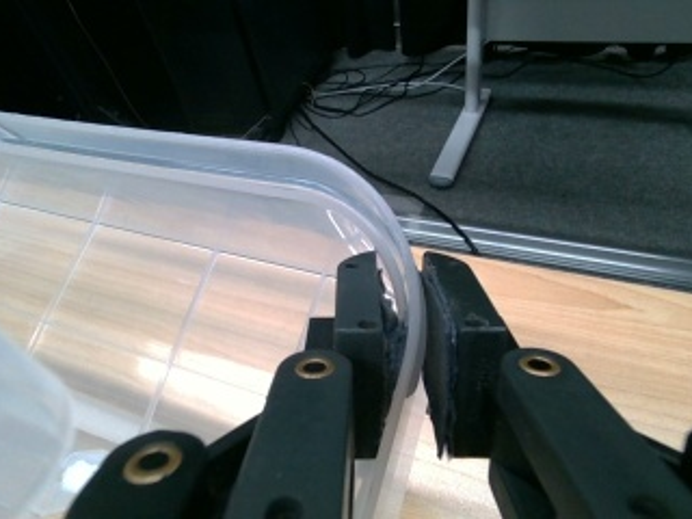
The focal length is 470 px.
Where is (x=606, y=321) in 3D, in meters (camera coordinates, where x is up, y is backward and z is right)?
(-0.034, -0.251, 0.142)

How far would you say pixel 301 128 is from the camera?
1691mm

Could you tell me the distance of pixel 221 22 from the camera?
51.79 inches

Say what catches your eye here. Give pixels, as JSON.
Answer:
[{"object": "lid", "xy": [396, 254]}]

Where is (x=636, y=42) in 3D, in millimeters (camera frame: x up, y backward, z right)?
(594, -1246, 794)

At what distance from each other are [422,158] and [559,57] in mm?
762

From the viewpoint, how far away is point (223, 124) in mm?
1508

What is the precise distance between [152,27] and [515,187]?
1.075 meters

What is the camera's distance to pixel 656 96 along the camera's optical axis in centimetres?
147.4

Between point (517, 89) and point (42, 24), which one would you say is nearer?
point (42, 24)

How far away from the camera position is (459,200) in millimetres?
1318

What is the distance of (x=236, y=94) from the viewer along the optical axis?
1465mm

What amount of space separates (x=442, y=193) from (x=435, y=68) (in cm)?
72.3

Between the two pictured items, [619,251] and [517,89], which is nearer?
[619,251]

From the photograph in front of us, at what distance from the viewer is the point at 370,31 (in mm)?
1905

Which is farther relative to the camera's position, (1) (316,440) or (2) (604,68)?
(2) (604,68)

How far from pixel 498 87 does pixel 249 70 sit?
2.837 feet

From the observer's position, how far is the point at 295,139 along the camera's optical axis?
1647 millimetres
